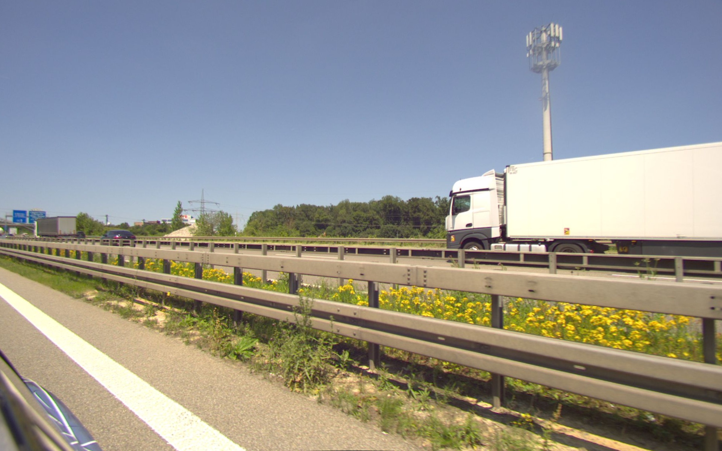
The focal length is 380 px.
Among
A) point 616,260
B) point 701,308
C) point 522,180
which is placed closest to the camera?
point 701,308

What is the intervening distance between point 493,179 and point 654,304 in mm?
14409

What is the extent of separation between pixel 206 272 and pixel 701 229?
574 inches

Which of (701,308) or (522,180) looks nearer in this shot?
(701,308)

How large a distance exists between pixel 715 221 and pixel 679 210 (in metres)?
0.88

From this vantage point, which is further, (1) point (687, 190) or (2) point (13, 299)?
(1) point (687, 190)

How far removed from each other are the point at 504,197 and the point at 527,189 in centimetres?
96

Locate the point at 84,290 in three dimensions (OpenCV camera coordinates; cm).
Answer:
(-691, 165, 957)

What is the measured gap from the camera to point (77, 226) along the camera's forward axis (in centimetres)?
6076

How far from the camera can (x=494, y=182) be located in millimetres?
15718

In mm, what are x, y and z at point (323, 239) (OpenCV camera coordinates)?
(-3198, 1529, 38068)

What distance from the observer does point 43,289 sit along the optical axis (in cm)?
1001

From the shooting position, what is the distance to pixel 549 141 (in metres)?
60.2

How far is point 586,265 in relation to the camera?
486 centimetres

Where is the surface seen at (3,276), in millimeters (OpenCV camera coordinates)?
(-12602, 1801, 13449)

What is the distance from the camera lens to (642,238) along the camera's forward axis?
12323 mm

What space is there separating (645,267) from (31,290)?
13119mm

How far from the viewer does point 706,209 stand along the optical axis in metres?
11.3

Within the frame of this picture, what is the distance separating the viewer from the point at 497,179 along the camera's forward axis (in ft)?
51.3

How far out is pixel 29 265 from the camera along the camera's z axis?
16821 millimetres

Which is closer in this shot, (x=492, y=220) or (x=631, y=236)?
(x=631, y=236)

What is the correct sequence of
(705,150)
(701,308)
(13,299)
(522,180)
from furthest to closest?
1. (522,180)
2. (705,150)
3. (13,299)
4. (701,308)

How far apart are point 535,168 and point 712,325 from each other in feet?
44.3
